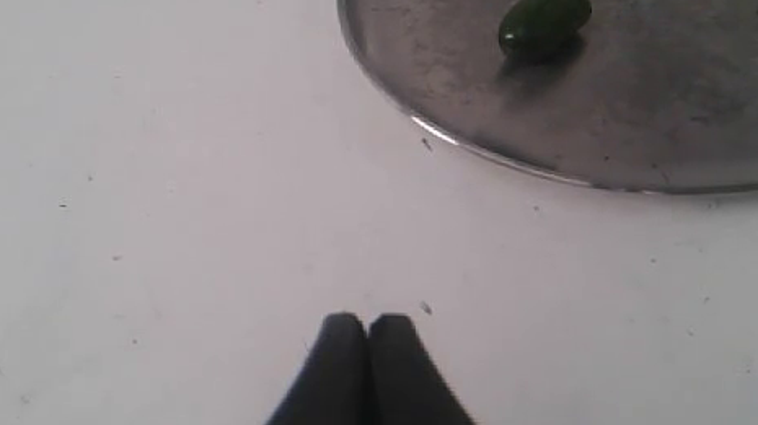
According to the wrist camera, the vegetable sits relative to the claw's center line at 0.4 in up.
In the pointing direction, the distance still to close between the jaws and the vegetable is 8.5 in.
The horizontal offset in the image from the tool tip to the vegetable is 2.8 in right.
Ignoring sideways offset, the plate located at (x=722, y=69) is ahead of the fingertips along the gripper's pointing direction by 8.2 in.
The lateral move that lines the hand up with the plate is 5.6 in right.
